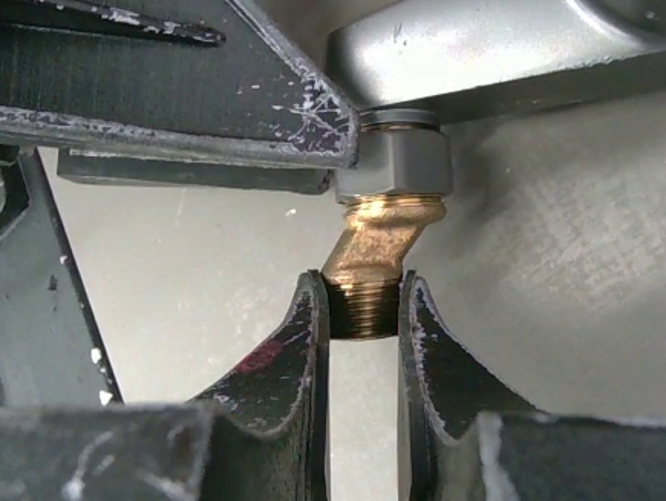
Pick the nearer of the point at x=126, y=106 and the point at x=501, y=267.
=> the point at x=126, y=106
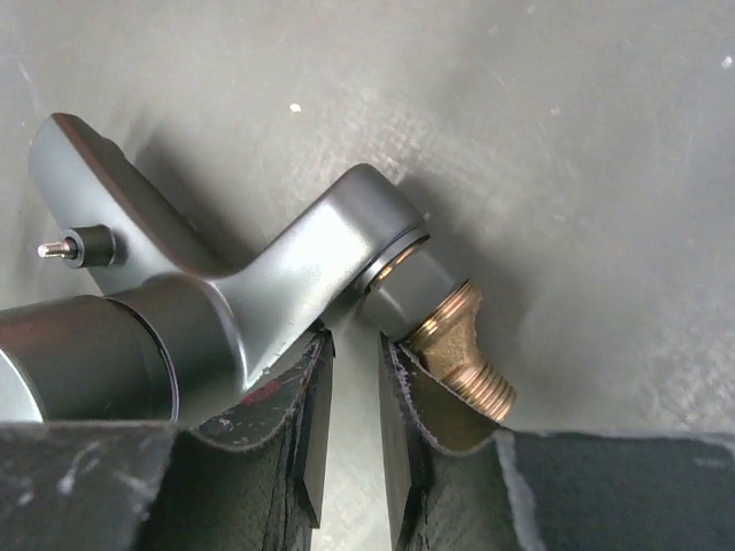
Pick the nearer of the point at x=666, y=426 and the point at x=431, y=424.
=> the point at x=431, y=424
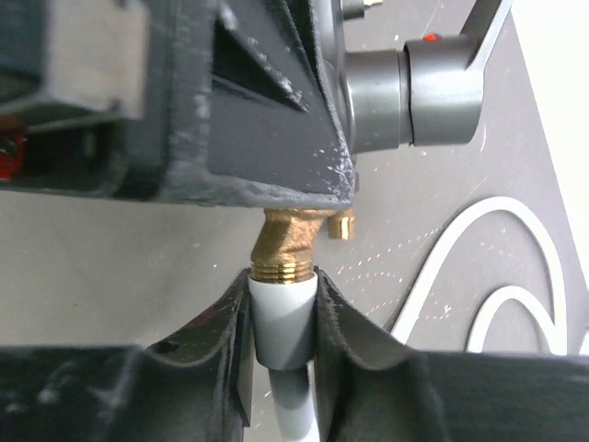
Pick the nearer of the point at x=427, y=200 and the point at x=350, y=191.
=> the point at x=350, y=191
